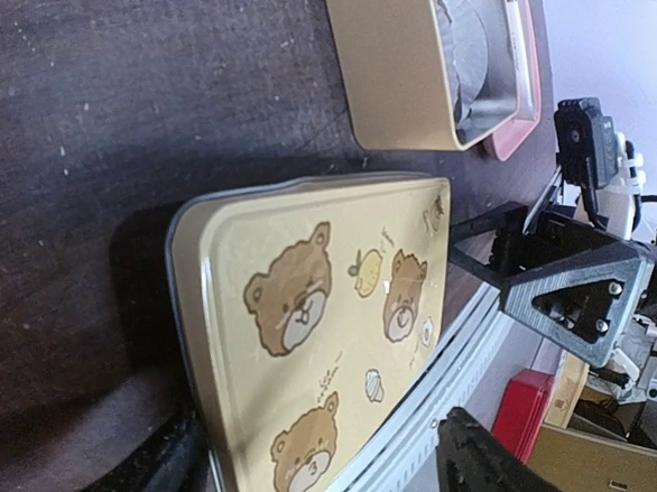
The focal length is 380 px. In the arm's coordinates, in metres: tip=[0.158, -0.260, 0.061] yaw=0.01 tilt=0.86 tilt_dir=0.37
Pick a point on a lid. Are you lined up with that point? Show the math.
Lid: at (310, 291)
Spot straight below the gripper: (284, 407)
Offset right in the picture ≈ 0.014 m
Offset up in the picture ≈ 0.033 m
Picture right, in the arm's axes = (cos(yaw), sin(yaw)) = (cos(0.01), sin(0.01)) = (1.000, 0.010)
Picture up, in the arm's axes = (-sin(yaw), cos(yaw)) = (-0.010, 1.000)
Move = offset right × picture right + offset up × picture up = 0.014 × (1.000, 0.010) + 0.033 × (-0.010, 1.000) = (0.014, 0.033) m
Goal = tip + move = (0.158, -0.260) + (0.014, 0.033) = (0.172, -0.227) m
Length of the move = √(0.014² + 0.033²) = 0.036 m
Lined up (within 0.02 m)? 0.036 ≥ 0.02, so no
